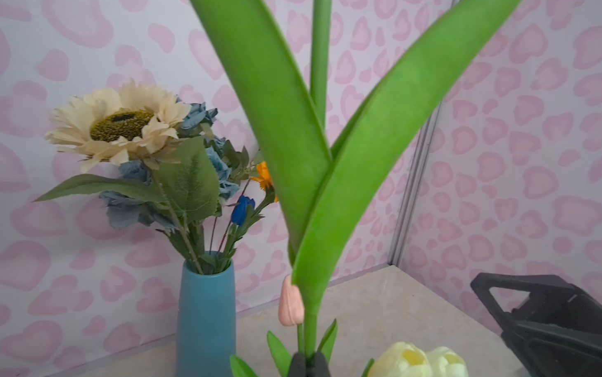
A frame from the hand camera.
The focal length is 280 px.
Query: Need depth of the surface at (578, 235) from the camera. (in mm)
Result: 583 millimeters
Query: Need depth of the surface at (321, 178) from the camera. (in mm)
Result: 79 millimeters
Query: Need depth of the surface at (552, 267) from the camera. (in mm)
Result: 619 millimeters
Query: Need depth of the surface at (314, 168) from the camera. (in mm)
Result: 79 millimeters
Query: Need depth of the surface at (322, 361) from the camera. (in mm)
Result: 82 millimeters
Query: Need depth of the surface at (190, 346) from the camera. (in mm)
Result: 402 millimeters
